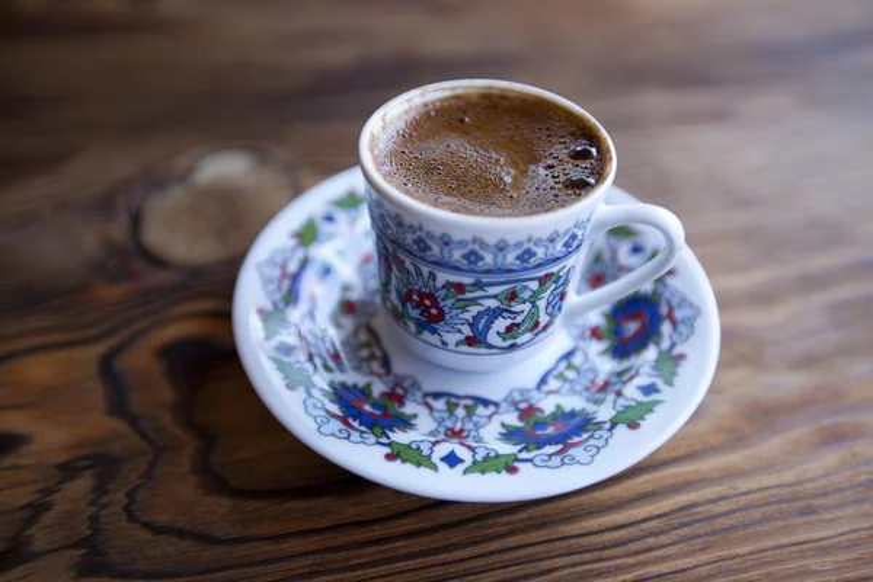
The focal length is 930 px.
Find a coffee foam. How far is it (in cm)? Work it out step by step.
Pixel: (489, 154)
Opposite edges: (373, 152), (600, 157)
Span in pixels = √((600 − 373)² + (157 − 152)²) = 227 px
True span ≈ 5.4 cm
Distance = focal length × true span / span in pixels = 930 × 5.4 / 227 = 22.1 cm
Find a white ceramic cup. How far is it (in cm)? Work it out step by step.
Pixel: (493, 258)
Opposite edges: (377, 246), (671, 264)
Span in pixels = √((671 − 377)² + (264 − 246)²) = 295 px
True span ≈ 6.6 cm
Distance = focal length × true span / span in pixels = 930 × 6.6 / 295 = 20.8 cm
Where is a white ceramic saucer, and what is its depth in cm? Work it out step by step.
Pixel: (447, 408)
Opposite edges: (233, 325), (700, 399)
Span in pixels = √((700 − 233)² + (399 − 325)²) = 473 px
True span ≈ 11.1 cm
Distance = focal length × true span / span in pixels = 930 × 11.1 / 473 = 21.8 cm
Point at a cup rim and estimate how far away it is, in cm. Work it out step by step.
Pixel: (477, 88)
Opposite edges: (358, 140), (614, 163)
Span in pixels = √((614 − 358)² + (163 − 140)²) = 257 px
True span ≈ 6.3 cm
Distance = focal length × true span / span in pixels = 930 × 6.3 / 257 = 22.8 cm
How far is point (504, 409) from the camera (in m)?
0.22
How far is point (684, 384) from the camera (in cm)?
20.5
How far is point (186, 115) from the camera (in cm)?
30.8
